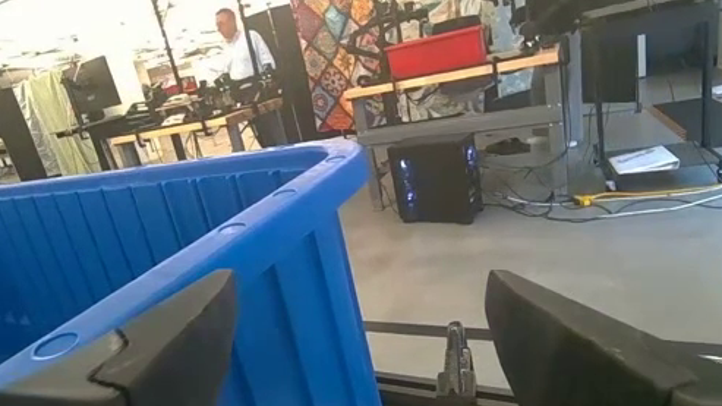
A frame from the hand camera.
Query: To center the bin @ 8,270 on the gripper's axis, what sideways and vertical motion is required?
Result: Left 295 millimetres, then down 140 millimetres.
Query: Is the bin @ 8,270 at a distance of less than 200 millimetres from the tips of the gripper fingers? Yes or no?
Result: No.
